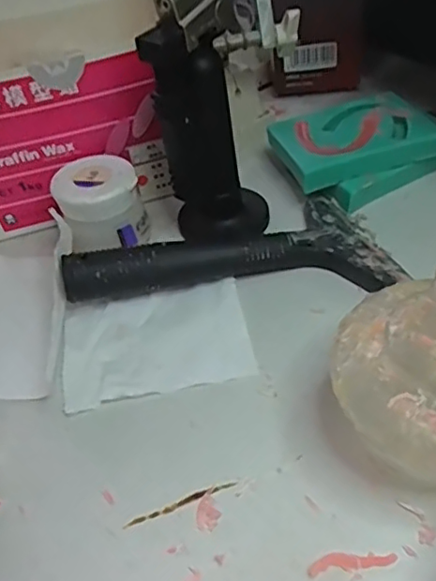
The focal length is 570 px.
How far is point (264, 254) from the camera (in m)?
0.326
